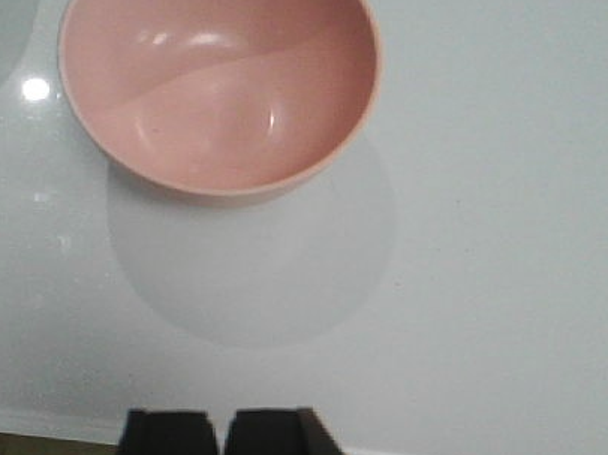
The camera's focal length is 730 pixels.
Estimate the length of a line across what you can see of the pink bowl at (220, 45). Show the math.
Physical size ≈ 13.1 cm
Opposite edges: (60, 61), (378, 61)
Size in pixels = 378 - 60 = 318 px
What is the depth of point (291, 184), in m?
0.283
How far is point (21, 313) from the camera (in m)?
0.324
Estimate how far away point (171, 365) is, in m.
0.319
